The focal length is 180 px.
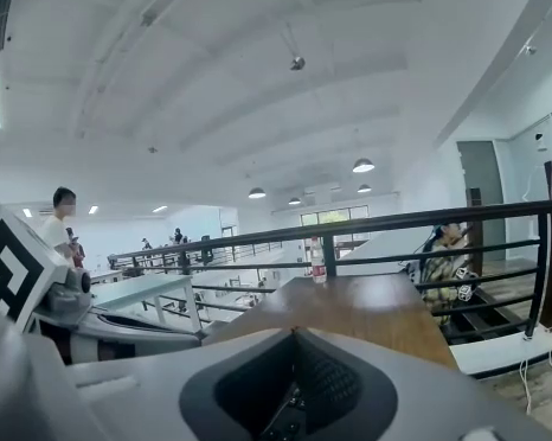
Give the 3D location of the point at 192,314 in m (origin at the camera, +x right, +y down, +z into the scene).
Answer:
(-0.698, 0.742, 1.284)

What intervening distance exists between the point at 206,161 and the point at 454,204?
5.722 metres

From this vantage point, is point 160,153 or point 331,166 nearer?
point 160,153

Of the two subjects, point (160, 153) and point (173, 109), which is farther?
point (160, 153)

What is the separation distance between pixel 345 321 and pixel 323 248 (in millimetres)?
587

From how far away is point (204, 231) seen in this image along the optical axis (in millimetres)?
6324

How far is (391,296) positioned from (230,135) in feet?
14.511

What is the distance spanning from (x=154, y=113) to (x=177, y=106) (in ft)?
1.467

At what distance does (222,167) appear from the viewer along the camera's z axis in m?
5.401

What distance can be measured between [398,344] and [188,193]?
239.54 inches

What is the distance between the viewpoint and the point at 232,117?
3486 mm

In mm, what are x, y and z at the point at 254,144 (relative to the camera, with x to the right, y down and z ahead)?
(-569, -1934, 4467)

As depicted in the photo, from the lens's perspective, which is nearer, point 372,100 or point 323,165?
point 372,100

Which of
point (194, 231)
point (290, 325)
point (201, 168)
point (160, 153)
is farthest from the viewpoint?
point (194, 231)

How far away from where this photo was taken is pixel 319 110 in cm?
341.8

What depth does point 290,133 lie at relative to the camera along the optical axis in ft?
13.604

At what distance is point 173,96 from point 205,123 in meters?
0.942

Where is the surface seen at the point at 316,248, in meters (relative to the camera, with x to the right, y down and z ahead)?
(0.192, 0.130, 0.822)

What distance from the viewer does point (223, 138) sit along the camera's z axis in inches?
160.48

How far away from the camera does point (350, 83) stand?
268.1cm

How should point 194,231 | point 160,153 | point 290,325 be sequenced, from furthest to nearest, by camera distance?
point 194,231, point 160,153, point 290,325

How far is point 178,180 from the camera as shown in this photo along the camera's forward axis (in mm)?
5119

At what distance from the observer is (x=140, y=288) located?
1068mm
